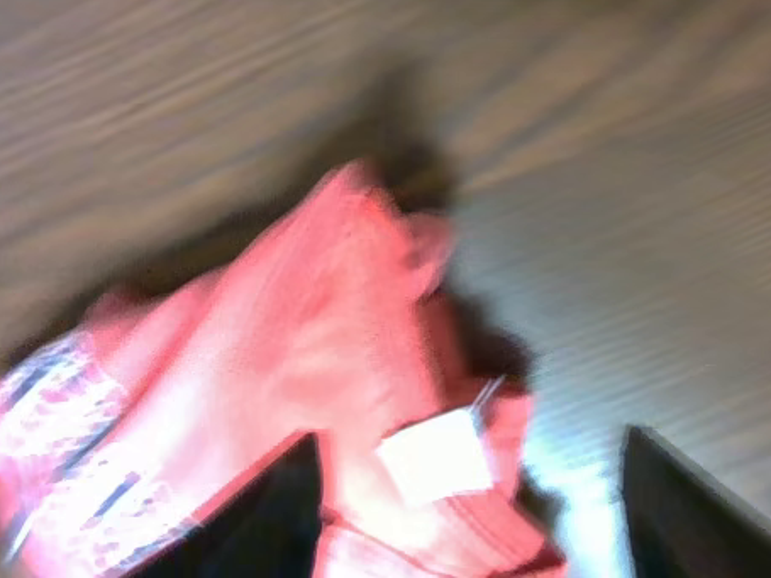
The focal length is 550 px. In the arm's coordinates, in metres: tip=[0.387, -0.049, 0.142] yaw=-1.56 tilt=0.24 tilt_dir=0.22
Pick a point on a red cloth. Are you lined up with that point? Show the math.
Red cloth: at (136, 422)
Spot straight below the gripper: (486, 283)
Offset right in the picture ≈ -0.138 m
Offset up in the picture ≈ -0.050 m
Picture right, in the arm's axes = (cos(yaw), sin(yaw)) = (cos(-1.56), sin(-1.56)) = (0.011, -1.000)
Picture up, in the arm's axes = (-sin(yaw), cos(yaw)) = (1.000, 0.011)
Move = offset right × picture right + offset up × picture up = -0.138 × (0.011, -1.000) + (-0.050) × (1.000, 0.011) = (-0.052, 0.137) m
New position = tip + move = (0.387, -0.049) + (-0.052, 0.137) = (0.335, 0.088) m
Length of the move = √((-0.052)² + 0.137²) = 0.147 m
Lined up (within 0.02 m)? 0.147 ≥ 0.02, so no
